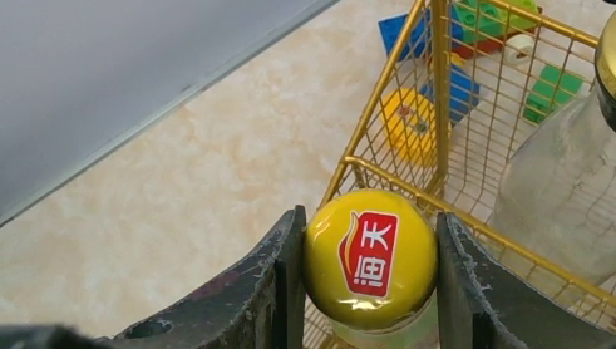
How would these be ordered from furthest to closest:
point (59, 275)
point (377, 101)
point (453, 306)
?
1. point (59, 275)
2. point (377, 101)
3. point (453, 306)

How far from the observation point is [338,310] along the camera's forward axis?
12.2 cm

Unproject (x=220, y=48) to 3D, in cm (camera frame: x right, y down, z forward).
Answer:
(-8.4, -12.5, 54.9)

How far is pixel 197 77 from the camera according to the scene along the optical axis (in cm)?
54.5

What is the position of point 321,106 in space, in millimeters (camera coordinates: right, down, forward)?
(13, -60, 476)

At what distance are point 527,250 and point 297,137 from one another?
0.295m

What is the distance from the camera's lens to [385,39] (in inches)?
16.88

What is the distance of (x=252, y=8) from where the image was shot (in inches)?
21.22

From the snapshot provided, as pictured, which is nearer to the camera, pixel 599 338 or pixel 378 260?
pixel 599 338

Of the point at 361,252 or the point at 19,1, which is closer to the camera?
the point at 361,252

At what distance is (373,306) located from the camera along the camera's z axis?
4.69 inches

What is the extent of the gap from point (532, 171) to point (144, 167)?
0.385 meters

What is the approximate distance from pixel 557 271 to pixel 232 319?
14.8 cm

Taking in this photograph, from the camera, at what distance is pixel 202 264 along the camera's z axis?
17.53 inches

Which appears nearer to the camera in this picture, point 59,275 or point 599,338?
point 599,338

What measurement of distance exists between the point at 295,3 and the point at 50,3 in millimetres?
224

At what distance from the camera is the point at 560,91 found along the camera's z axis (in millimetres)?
392

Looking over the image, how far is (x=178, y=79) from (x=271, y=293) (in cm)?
47.8

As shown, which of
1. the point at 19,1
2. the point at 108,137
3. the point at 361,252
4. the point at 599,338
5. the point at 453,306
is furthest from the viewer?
the point at 108,137

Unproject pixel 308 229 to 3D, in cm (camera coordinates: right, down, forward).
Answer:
(0.1, 1.3, 12.9)

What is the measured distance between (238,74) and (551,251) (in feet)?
1.225

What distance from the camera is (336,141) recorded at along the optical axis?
1.505ft

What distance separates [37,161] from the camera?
54.2 centimetres
